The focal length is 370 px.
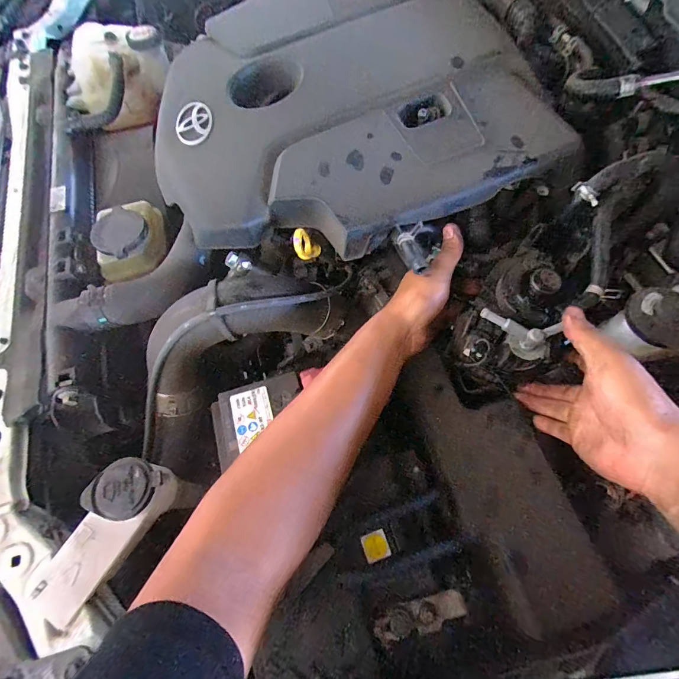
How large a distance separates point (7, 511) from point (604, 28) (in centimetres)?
87.4

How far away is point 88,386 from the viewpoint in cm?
40.2

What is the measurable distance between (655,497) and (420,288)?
234 millimetres

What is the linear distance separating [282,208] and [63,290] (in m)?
0.27

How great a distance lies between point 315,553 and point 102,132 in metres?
0.65

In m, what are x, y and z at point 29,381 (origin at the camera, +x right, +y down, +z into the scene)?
(-0.340, 0.046, 0.403)

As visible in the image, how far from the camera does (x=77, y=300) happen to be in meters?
0.41

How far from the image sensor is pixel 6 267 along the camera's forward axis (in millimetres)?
462

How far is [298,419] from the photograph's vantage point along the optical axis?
29.5 centimetres

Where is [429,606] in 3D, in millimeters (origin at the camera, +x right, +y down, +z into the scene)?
(77, 230, 316)

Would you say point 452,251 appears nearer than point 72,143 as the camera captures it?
Yes

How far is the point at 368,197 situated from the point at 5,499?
465 mm

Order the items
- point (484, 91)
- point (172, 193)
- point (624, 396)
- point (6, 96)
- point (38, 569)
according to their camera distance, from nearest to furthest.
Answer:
point (624, 396) < point (38, 569) < point (484, 91) < point (172, 193) < point (6, 96)

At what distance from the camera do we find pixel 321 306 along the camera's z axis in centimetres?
42.4

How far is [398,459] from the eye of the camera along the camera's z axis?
0.36 metres

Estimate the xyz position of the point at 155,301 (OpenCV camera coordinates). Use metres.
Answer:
(-0.220, -0.045, 0.440)

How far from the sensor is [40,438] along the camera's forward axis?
1.258ft

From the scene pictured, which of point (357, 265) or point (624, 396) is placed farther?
point (357, 265)

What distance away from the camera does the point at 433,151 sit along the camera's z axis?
38.8 cm

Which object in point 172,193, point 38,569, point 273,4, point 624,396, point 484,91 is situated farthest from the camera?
point 273,4

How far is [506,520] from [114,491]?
357mm

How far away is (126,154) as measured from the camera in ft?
1.88

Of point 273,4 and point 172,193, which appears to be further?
point 273,4
